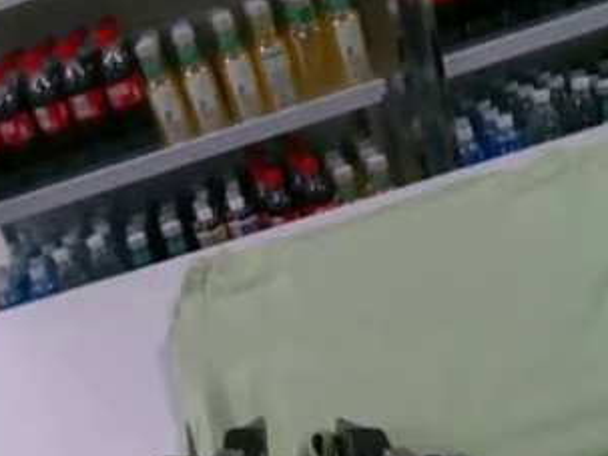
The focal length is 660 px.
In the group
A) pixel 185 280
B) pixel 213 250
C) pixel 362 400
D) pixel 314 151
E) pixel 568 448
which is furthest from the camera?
pixel 314 151

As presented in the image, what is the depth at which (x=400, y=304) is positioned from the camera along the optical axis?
0.355 meters

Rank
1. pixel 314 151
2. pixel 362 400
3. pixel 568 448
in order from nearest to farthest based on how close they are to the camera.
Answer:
pixel 568 448 < pixel 362 400 < pixel 314 151

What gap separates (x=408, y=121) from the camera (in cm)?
126.9

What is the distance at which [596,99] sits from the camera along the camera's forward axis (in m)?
1.373

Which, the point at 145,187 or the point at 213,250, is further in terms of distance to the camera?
the point at 145,187

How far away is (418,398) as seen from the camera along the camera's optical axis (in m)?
0.286

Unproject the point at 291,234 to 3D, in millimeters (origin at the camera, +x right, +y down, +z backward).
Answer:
(-10, 5, -492)

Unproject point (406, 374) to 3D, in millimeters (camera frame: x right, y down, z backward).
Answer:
(47, 68, -304)

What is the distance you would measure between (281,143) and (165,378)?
1.160 metres

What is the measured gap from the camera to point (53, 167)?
125.8cm

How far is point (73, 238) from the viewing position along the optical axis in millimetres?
1356

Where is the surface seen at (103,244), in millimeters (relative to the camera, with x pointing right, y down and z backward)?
(-406, 33, -1315)

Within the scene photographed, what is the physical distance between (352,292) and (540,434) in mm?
148

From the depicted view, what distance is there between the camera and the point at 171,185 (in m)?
1.513

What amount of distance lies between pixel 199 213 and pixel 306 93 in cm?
31.5

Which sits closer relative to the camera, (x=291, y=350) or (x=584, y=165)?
(x=291, y=350)

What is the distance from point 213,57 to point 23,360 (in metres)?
0.945

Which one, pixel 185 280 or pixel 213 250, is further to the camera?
pixel 213 250

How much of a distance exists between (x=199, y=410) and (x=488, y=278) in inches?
6.52

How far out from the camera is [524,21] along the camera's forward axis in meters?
1.325

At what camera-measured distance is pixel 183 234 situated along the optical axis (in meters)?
1.355

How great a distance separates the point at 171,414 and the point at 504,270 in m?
0.190
